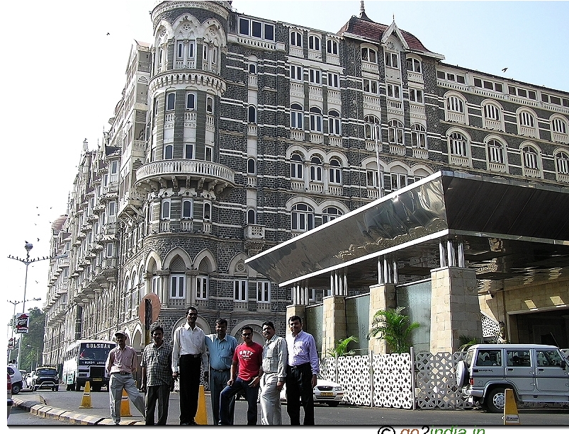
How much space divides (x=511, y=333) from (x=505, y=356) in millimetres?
10906

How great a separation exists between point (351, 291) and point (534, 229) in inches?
607

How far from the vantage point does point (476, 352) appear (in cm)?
1664

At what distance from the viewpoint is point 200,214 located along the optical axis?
128 ft

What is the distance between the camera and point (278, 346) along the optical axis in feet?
35.4

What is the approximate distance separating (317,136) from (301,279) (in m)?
17.6

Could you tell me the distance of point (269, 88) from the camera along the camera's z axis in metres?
43.2

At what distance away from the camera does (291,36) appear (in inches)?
1759

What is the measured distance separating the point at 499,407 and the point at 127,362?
908 cm

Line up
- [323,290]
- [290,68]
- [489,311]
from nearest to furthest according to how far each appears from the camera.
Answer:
1. [489,311]
2. [323,290]
3. [290,68]

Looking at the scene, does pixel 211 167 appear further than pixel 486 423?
Yes

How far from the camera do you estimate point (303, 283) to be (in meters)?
28.6

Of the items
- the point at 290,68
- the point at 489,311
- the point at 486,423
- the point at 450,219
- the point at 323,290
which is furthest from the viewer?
the point at 290,68

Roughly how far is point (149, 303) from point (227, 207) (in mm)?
26180

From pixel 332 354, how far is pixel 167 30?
25.4m

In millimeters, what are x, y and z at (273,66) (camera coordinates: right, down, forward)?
(-697, -9892, 43727)

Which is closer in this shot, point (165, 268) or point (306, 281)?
point (306, 281)

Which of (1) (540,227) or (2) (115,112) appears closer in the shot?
(1) (540,227)

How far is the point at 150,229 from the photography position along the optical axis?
130 ft

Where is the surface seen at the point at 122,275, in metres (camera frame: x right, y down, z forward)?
(-11.33, 4.11, 46.79)

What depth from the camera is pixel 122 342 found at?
13.4 m

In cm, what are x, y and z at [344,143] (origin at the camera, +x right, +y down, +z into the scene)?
(401, -491, 4444)

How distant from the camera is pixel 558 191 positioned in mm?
19300
